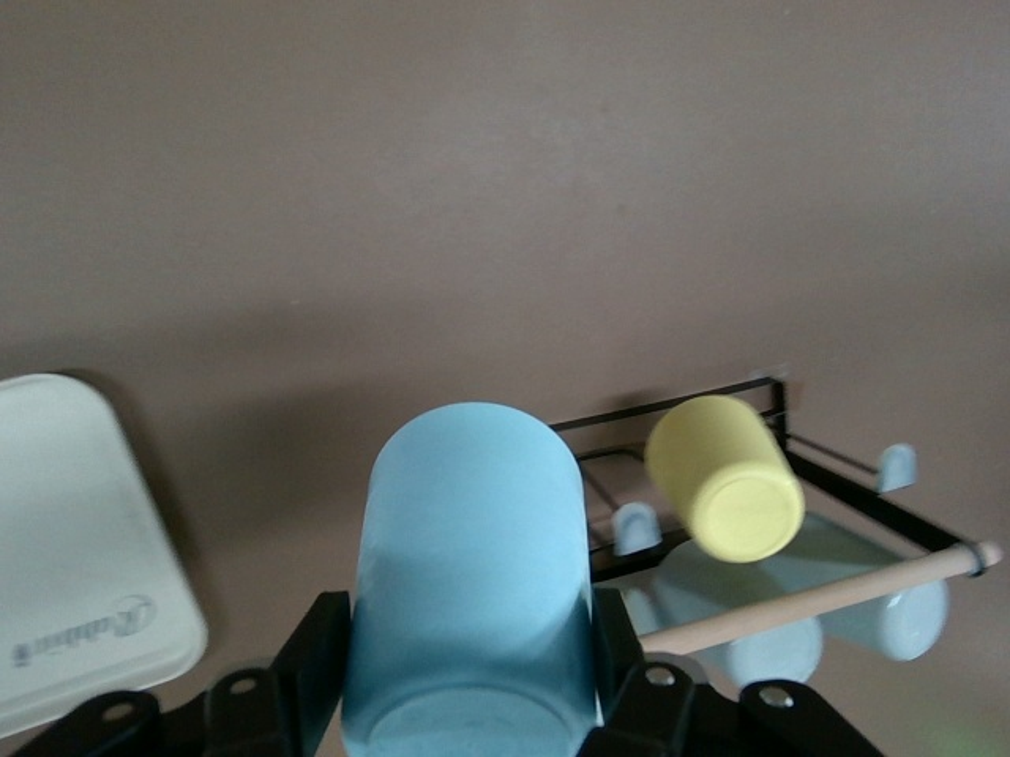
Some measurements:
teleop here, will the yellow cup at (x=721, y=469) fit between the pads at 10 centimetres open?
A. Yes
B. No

A

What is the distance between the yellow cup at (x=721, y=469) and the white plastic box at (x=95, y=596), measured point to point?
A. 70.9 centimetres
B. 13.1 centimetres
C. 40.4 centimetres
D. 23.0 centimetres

C

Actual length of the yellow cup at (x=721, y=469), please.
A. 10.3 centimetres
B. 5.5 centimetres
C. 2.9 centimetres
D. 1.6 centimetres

A

